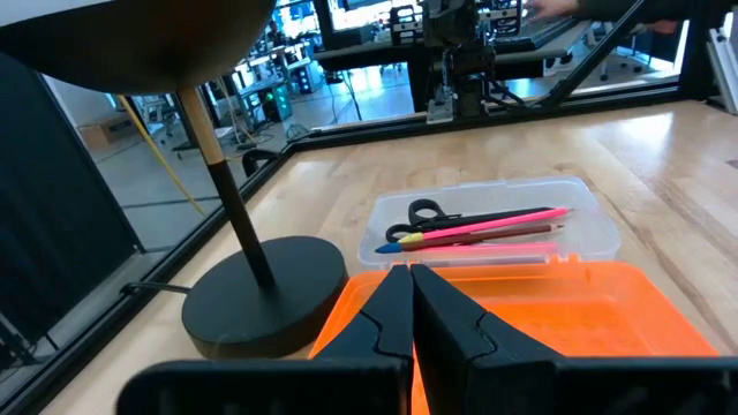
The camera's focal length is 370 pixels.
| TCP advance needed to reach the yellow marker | 232 mm |
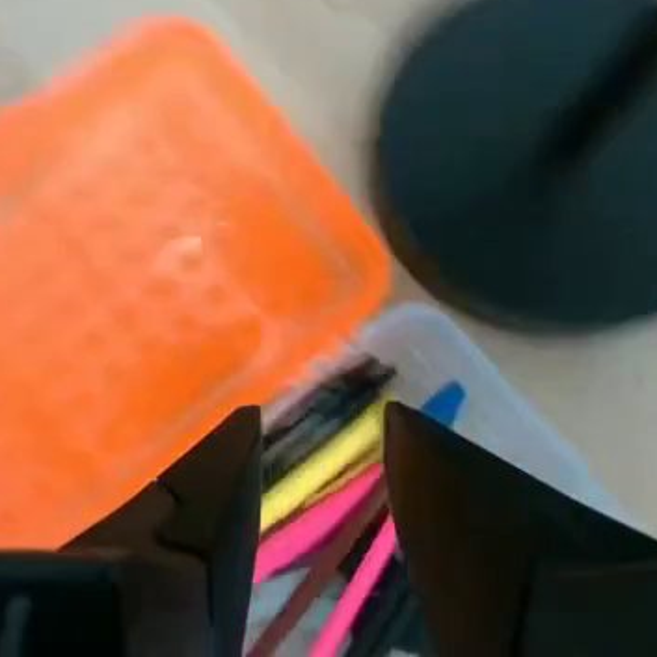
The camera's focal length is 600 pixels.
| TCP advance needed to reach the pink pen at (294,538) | 61 mm |
